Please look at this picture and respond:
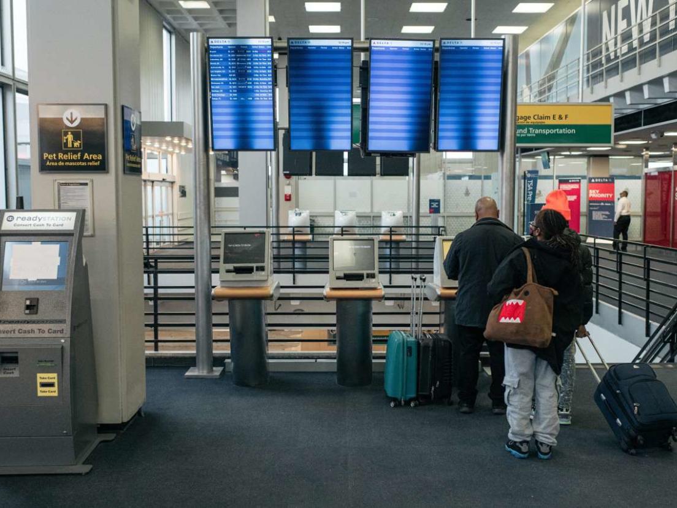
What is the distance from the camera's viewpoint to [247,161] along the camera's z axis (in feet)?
41.6

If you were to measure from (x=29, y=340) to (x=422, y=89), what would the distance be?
11.5 feet

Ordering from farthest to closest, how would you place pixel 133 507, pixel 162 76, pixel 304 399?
pixel 162 76 > pixel 304 399 > pixel 133 507

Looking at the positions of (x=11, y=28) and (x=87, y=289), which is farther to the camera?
(x=11, y=28)

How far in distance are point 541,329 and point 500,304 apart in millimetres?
292

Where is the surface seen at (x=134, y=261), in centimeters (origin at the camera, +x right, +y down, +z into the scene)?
(-136, 5, 423)

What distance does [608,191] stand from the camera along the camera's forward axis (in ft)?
56.4

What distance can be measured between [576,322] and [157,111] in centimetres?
1506

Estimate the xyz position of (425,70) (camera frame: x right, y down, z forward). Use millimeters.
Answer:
(730, -1529, 5248)

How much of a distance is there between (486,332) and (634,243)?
434 centimetres

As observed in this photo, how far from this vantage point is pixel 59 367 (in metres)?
3.55

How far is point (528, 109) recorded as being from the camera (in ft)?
24.4

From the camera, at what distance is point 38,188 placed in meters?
4.03

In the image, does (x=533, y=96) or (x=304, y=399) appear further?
(x=533, y=96)

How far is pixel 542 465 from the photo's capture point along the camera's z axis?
142 inches

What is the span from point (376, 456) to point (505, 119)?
305 centimetres

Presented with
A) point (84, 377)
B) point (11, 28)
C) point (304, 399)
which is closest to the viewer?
point (84, 377)

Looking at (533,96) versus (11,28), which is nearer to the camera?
(11,28)

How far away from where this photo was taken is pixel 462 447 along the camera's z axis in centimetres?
386

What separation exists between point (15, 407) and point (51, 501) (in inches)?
25.0

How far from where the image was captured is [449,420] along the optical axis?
4.36m

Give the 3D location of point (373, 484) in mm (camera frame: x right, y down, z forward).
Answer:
(184, 1220, 3335)

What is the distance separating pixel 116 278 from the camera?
13.1 feet
